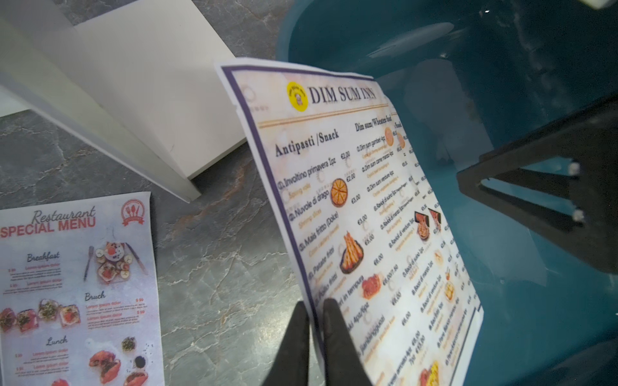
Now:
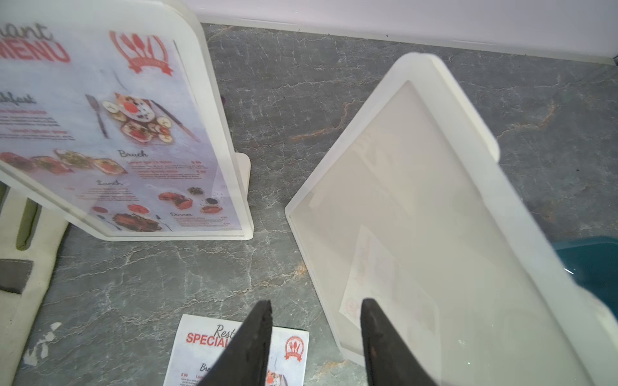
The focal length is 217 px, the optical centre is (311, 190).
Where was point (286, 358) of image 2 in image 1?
[127, 225]
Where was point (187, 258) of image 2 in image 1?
out of view
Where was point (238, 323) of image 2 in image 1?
[60, 204]
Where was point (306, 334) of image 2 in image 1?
[146, 194]
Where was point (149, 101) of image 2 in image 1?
moved
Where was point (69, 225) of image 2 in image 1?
out of view
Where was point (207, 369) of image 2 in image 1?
[37, 259]
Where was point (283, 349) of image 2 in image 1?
[120, 217]
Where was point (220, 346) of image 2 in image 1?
[45, 233]
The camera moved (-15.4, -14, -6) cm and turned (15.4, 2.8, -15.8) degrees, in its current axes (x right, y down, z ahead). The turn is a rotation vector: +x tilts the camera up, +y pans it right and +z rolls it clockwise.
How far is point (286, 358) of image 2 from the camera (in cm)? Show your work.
In image 1: (127, 225)
Lens distortion: small, but non-square pixels can throw off triangulation
Depth ≈ 23.6 cm
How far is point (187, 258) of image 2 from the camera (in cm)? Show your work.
In image 1: out of view, so can't triangulate
Depth ≈ 25.3 cm
